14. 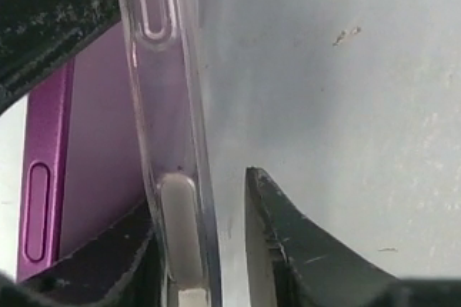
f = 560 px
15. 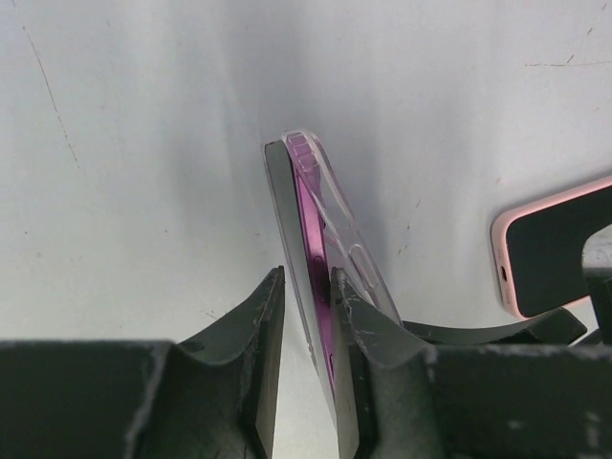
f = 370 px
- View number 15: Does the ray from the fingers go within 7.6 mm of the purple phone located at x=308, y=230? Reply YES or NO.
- NO.
